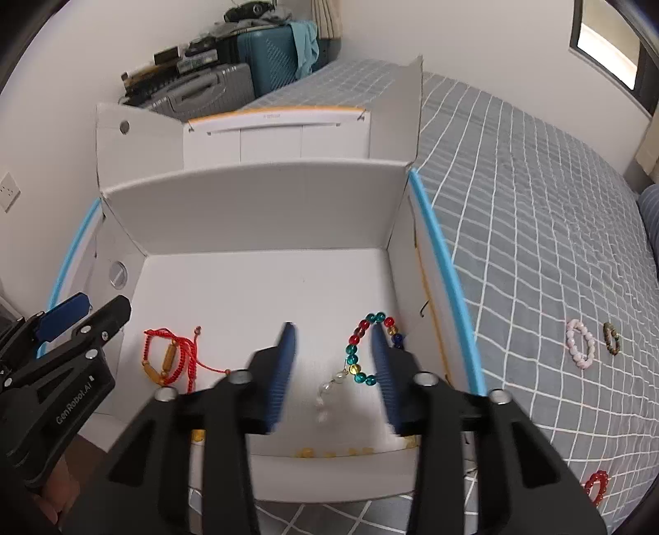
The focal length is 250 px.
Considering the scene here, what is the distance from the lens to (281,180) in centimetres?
21.0

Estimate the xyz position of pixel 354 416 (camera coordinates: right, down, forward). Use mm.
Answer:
(16, 130, 196)

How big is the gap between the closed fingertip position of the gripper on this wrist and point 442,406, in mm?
75

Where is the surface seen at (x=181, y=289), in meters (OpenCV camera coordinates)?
(-0.182, 0.025, 0.258)

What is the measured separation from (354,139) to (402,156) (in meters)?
0.201

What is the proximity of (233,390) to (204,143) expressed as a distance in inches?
17.74

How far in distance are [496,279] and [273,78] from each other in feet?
2.967

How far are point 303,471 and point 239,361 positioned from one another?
0.392 ft

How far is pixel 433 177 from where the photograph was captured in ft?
1.352

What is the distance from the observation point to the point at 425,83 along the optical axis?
0.699 metres

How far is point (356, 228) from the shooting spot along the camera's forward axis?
0.266 metres

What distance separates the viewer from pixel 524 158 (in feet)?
1.675

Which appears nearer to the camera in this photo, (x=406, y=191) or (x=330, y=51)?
(x=406, y=191)

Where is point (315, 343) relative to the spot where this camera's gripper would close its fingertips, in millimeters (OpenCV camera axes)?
(-21, 35, 104)

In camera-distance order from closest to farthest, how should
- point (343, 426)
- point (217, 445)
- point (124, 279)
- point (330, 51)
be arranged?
point (217, 445), point (343, 426), point (124, 279), point (330, 51)

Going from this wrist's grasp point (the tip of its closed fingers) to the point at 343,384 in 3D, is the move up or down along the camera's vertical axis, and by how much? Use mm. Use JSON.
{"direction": "down", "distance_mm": 68}

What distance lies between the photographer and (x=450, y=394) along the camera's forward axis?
65mm

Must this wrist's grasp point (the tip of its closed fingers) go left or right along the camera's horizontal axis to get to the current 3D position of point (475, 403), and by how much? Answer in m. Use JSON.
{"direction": "right", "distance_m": 0.045}

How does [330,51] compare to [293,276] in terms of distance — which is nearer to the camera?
[293,276]

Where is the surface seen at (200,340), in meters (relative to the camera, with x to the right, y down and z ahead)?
(-0.139, 0.074, 0.227)

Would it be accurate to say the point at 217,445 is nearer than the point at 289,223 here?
Yes

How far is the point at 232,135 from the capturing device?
373 mm

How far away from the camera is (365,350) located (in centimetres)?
22.8

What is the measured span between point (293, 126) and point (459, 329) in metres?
0.399

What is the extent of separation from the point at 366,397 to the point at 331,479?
84 millimetres

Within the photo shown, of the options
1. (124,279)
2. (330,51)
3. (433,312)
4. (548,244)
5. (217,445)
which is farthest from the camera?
(330,51)

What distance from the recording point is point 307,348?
230 mm
